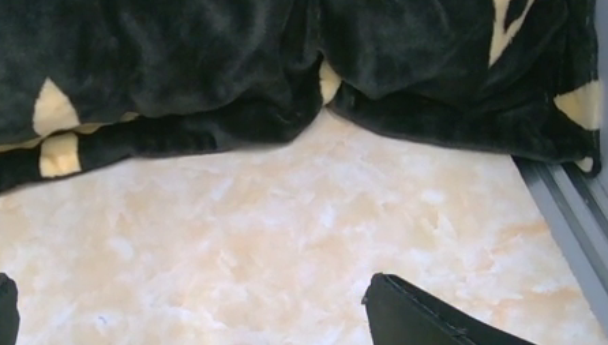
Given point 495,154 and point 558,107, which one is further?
point 558,107

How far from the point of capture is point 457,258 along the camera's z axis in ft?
1.352

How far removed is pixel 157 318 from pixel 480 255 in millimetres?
220

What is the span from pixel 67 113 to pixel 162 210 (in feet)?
0.326

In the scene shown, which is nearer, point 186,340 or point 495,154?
point 186,340

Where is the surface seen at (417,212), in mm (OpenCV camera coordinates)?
(78, 29, 434)

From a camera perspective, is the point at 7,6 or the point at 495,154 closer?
the point at 7,6

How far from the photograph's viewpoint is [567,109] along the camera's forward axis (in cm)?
51.2

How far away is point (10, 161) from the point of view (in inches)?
17.28

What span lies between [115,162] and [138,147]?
2.6 centimetres

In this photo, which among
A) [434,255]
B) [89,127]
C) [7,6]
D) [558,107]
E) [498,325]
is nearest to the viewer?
[7,6]

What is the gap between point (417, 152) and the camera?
0.468m

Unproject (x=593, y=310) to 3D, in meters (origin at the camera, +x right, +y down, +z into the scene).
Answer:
(0.177, 0.086, 0.389)

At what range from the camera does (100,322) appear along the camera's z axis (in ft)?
1.244

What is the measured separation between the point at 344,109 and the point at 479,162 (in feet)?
0.353

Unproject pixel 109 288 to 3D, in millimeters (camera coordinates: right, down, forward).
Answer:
(-136, 81, 394)

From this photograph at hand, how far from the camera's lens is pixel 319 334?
1.236 ft

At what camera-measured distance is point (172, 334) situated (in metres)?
0.375

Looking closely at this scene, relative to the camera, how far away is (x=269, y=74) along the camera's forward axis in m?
0.429

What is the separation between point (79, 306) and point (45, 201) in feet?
0.331

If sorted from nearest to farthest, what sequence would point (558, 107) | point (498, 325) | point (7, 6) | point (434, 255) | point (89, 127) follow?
point (7, 6) → point (498, 325) → point (434, 255) → point (89, 127) → point (558, 107)

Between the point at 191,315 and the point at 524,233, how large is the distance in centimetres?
23.1

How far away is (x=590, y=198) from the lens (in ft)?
1.643
